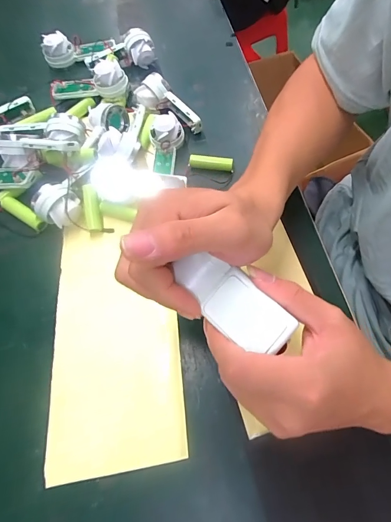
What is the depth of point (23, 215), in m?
0.34
